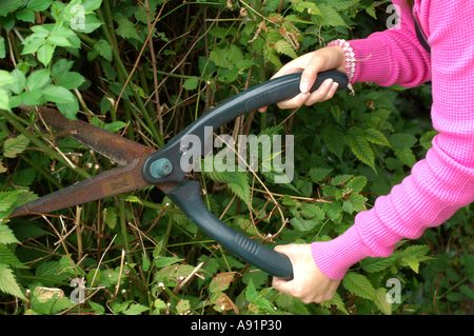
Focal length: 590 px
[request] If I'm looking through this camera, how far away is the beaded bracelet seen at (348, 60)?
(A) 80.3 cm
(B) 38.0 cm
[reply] (A)
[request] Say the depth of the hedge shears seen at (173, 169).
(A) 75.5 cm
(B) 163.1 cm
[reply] (A)
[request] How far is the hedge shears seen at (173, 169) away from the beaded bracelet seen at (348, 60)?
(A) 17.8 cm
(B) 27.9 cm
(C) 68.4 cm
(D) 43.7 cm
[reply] (B)
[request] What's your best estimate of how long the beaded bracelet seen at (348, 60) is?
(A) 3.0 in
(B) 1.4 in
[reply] (A)
